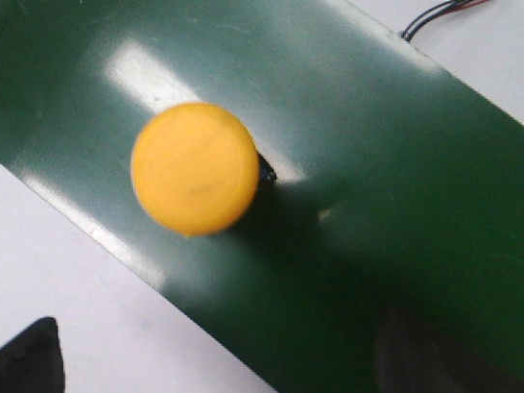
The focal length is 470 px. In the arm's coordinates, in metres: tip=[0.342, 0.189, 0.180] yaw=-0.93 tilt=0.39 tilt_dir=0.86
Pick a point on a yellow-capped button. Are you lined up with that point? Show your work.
Yellow-capped button: at (194, 158)
Going straight down, the gripper lands at: (243, 296)
Offset right in the picture ~ -0.006 m
Offset up in the picture ~ 0.047 m
Picture right, in the arm's axes = (cos(yaw), sin(yaw)) = (cos(-0.93), sin(-0.93)) = (0.598, -0.802)
Picture up, in the arm's axes = (-sin(yaw), cos(yaw)) = (0.802, 0.598)
Move = offset right * picture right + offset up * picture up = -0.006 * (0.598, -0.802) + 0.047 * (0.802, 0.598) = (0.034, 0.033) m
Target = tip + move = (0.342, 0.189) + (0.034, 0.033) = (0.376, 0.222) m
Distance to move = sqrt(0.034**2 + 0.033**2) = 0.047 m
Lined up (within 0.02 m)? 0.047 >= 0.02, so no
